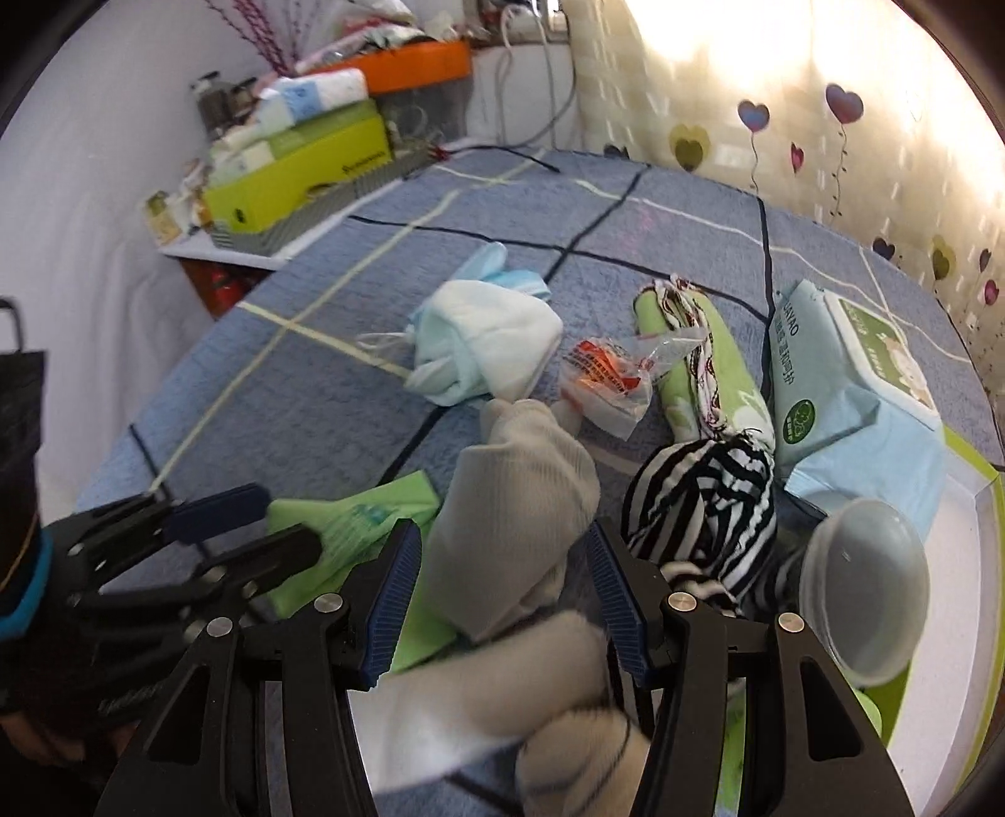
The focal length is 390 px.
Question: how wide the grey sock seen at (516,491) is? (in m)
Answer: 0.048 meters.

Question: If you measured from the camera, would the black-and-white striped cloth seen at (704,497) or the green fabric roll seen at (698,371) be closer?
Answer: The black-and-white striped cloth.

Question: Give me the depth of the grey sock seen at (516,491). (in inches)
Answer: 5.0 inches.

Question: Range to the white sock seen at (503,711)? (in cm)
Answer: 10.2 centimeters.

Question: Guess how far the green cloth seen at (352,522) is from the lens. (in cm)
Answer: 14.9 centimeters.

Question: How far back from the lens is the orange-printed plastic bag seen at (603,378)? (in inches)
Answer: 6.3 inches.

